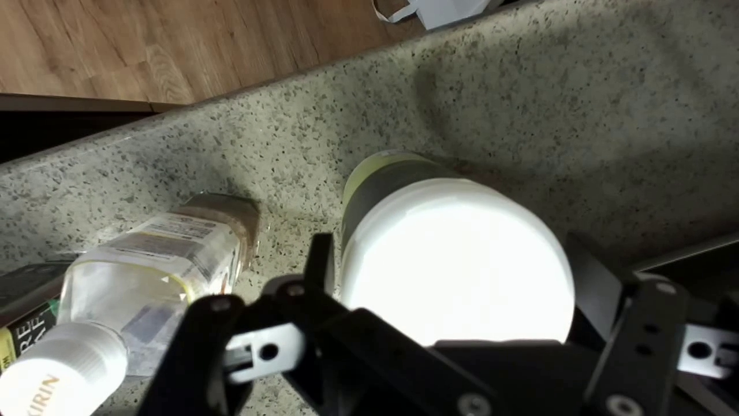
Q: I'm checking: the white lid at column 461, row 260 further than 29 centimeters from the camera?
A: no
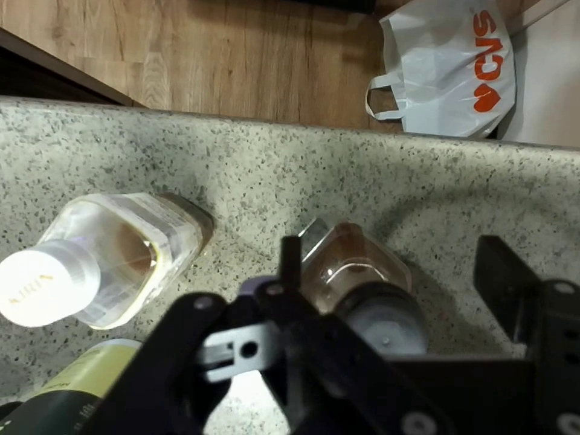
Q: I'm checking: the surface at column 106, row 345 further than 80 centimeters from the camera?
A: no
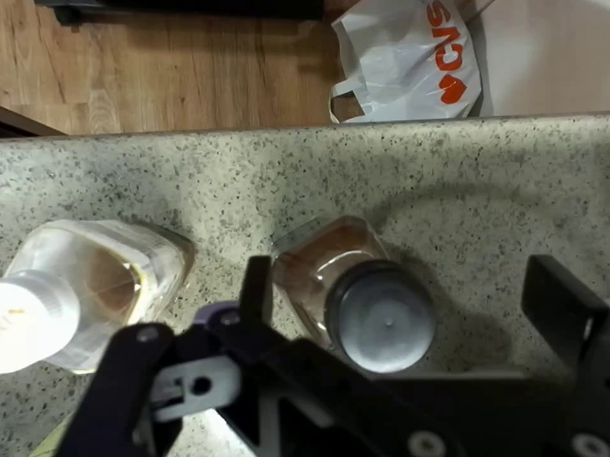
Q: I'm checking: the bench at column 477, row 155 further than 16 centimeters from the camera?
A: yes
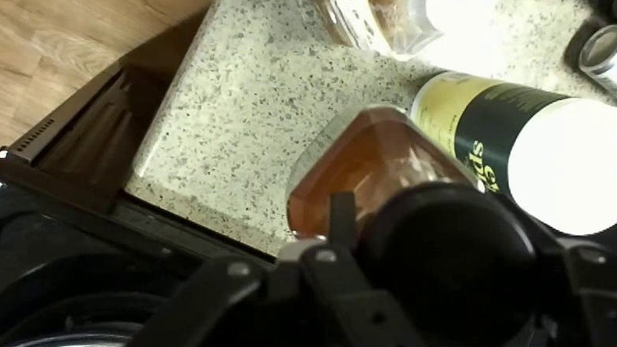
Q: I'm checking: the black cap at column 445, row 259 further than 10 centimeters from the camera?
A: yes
